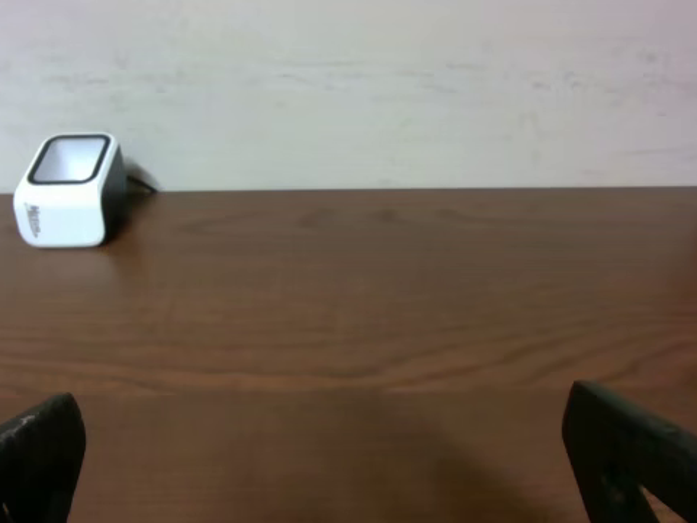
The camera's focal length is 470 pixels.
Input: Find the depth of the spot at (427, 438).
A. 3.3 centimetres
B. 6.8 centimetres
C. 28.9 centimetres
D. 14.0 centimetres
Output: C
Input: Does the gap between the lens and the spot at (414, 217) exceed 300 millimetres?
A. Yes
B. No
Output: A
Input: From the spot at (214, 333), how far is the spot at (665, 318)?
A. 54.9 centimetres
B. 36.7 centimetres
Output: B
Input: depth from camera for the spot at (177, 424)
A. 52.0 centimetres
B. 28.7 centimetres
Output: B
